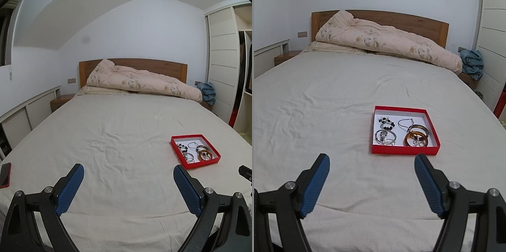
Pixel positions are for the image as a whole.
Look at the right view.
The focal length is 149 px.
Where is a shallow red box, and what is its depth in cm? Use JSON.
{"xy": [405, 149], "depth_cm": 40.9}
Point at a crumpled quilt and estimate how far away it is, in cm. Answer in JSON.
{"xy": [384, 42], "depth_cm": 137.4}
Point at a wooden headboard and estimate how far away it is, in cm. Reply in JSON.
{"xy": [398, 18], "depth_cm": 156.3}
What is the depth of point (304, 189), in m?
0.070
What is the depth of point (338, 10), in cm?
157.7
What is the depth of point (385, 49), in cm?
140.3
